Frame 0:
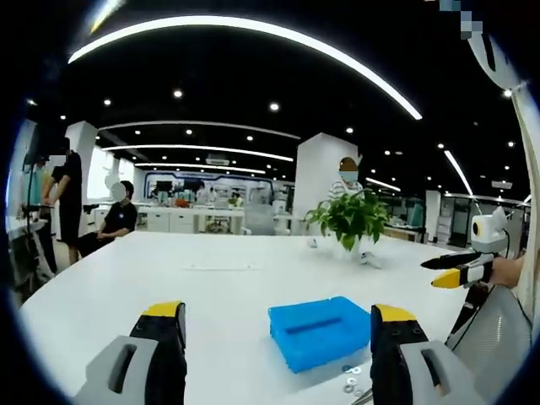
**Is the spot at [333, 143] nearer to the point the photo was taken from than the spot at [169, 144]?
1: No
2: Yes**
2

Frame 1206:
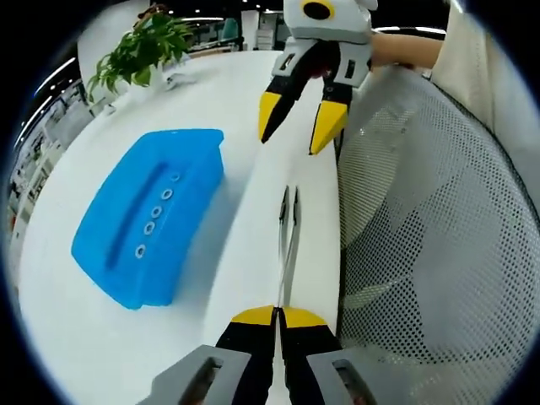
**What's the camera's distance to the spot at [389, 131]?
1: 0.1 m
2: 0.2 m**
2

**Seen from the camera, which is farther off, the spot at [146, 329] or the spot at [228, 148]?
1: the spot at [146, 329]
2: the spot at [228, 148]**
2

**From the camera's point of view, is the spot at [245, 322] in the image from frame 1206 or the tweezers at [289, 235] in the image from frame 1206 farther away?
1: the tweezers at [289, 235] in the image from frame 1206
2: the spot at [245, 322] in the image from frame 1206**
1

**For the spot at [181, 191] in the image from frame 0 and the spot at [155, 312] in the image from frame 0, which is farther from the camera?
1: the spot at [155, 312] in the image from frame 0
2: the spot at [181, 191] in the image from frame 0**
2

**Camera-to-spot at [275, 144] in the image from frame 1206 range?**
0.2 m

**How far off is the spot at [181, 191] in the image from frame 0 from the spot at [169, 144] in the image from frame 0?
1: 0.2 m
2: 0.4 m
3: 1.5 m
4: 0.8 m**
3

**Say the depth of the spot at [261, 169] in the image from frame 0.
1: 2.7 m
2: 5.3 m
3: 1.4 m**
2

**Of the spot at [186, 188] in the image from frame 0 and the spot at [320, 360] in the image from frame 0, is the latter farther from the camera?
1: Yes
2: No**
2

